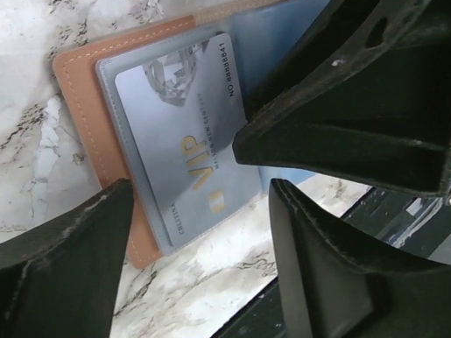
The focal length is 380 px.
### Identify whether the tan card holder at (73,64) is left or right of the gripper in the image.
Left, as far as I can tell.

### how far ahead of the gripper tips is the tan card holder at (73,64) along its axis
Close to 1.1 inches.

